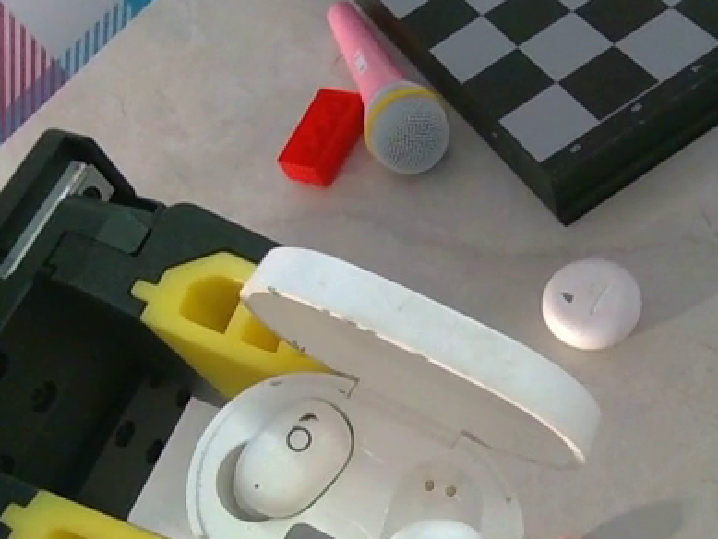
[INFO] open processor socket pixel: can't see any open processor socket
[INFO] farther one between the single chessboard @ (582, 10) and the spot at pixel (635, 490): the single chessboard @ (582, 10)
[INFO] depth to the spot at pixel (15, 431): 5.6 in
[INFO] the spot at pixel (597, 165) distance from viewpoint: 15.0 in
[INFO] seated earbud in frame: yes
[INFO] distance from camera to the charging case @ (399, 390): 4.6 in
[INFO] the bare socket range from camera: 4.6 in
